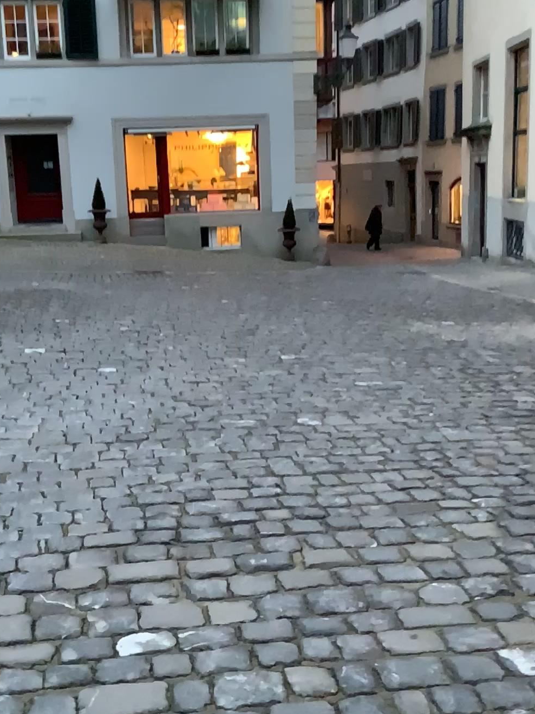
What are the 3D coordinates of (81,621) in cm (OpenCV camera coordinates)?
(-53, 76, 250)

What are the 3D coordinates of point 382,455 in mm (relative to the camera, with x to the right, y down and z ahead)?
(529, 453, 4030)

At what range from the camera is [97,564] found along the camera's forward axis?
2855 mm

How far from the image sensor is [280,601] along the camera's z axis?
8.62 feet

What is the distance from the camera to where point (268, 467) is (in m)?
3.83

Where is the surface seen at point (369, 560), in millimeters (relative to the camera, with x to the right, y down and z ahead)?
(340, 677, 2918)

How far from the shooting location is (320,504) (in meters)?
3.42

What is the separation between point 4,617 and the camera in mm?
2508

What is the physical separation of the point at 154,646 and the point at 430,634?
0.77 m

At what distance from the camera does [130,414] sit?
458 cm

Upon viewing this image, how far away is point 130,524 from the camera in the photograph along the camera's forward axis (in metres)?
3.18

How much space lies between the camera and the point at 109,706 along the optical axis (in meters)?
2.11

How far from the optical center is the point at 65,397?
4.88 metres
